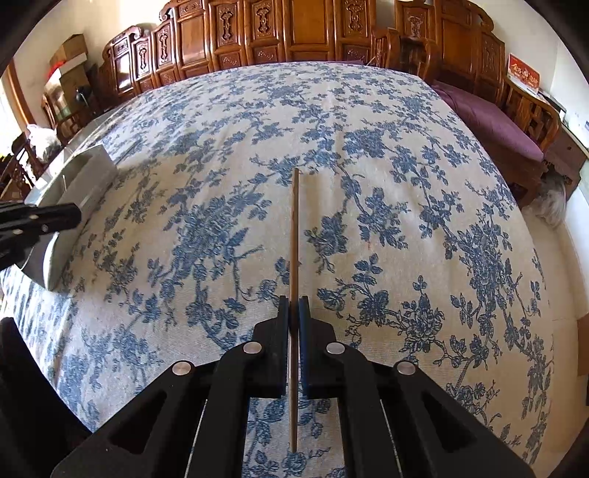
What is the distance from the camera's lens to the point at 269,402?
104 mm

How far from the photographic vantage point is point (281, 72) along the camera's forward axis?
16.41 inches

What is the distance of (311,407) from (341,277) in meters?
0.082

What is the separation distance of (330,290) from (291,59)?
1291 millimetres

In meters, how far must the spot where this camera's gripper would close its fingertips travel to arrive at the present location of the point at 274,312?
0.013

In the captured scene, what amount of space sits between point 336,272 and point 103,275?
20.6 cm

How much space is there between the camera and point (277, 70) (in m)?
0.431

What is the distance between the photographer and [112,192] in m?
0.224

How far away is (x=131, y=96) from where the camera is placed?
110.8 cm

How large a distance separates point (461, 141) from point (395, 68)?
48.5cm

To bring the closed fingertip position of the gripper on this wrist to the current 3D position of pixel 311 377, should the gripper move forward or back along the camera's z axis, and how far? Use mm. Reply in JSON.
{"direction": "back", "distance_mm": 63}

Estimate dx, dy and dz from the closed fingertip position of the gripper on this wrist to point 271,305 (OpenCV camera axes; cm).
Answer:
(-1.4, -0.2, 0.6)

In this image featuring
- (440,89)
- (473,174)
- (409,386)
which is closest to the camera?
(409,386)

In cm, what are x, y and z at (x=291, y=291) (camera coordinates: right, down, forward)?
(-0.1, 2.5, 13.2)

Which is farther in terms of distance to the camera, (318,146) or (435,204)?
(318,146)

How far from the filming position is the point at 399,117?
0.260 meters

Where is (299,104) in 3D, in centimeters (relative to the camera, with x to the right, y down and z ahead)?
(0.9, -21.5, 28.9)

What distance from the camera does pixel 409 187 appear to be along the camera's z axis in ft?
0.592

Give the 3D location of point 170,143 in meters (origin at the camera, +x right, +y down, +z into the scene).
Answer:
(-0.175, -0.149, 0.265)

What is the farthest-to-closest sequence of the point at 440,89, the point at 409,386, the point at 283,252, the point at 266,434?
the point at 440,89 → the point at 283,252 → the point at 266,434 → the point at 409,386

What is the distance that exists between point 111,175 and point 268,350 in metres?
0.324

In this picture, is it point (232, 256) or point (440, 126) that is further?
point (440, 126)

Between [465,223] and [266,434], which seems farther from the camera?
[465,223]

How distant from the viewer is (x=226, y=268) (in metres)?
0.151

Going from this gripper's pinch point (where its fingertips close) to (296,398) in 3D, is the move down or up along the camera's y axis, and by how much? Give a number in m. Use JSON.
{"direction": "down", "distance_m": 0.043}

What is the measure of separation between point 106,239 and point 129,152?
0.649 feet

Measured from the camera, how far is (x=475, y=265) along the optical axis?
13.4cm
